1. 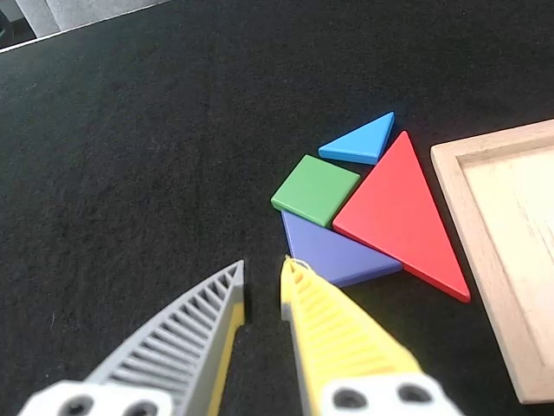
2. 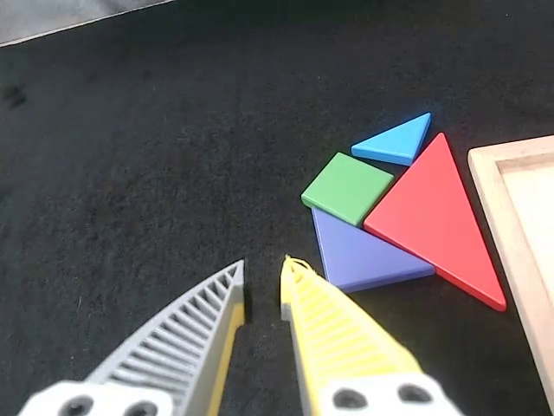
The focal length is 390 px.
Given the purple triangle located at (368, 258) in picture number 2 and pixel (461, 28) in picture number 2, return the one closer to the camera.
the purple triangle located at (368, 258) in picture number 2
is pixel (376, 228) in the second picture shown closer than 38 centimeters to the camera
yes
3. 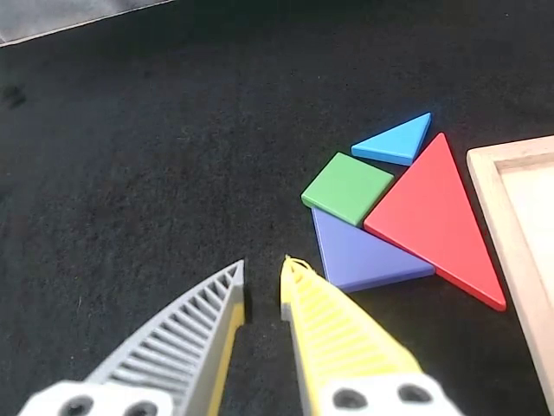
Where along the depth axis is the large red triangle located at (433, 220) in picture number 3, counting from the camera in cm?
18.5 centimeters
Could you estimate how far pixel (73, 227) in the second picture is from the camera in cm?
25.7 centimeters
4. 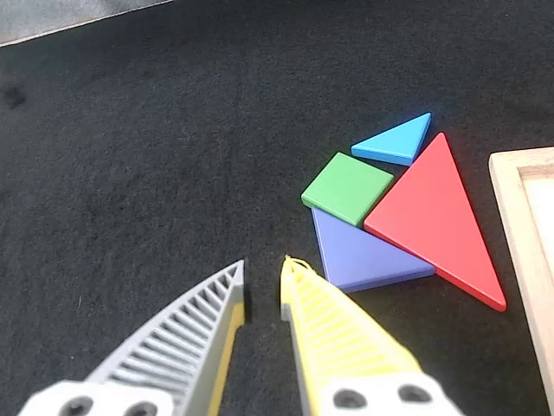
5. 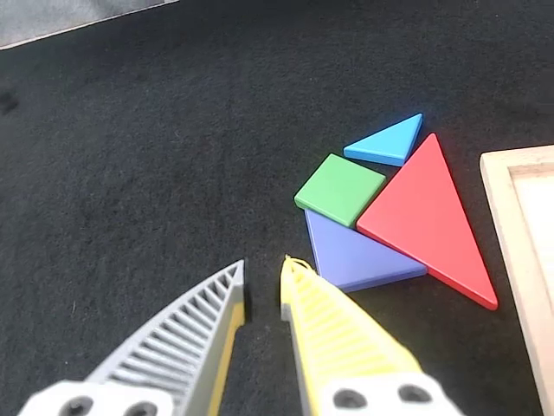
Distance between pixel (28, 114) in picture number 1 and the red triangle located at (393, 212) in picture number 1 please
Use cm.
31.0 centimeters
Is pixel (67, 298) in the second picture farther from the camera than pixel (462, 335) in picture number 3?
yes
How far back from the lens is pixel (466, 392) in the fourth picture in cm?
15.3 centimeters
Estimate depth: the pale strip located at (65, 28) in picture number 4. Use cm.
41.3 centimeters
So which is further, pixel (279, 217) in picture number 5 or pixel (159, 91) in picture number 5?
pixel (159, 91) in picture number 5
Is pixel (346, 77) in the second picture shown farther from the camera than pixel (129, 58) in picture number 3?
no
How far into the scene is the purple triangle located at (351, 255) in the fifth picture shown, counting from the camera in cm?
18.5 centimeters
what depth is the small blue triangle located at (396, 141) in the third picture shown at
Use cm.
21.6 centimeters
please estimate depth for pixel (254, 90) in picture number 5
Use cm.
28.2 centimeters
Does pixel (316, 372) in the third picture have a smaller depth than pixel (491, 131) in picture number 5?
yes
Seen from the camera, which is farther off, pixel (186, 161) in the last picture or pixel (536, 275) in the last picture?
pixel (186, 161) in the last picture
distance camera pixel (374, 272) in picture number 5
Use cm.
17.8 centimeters
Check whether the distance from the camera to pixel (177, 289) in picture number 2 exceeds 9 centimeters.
yes
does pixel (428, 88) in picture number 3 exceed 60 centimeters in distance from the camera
no
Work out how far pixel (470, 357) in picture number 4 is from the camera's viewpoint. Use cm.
15.9 centimeters
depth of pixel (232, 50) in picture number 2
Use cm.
31.4 centimeters
